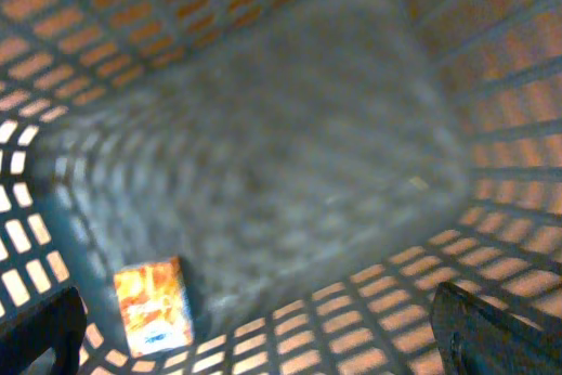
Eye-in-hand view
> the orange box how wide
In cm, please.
5.5 centimetres
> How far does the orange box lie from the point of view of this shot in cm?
29.4 centimetres
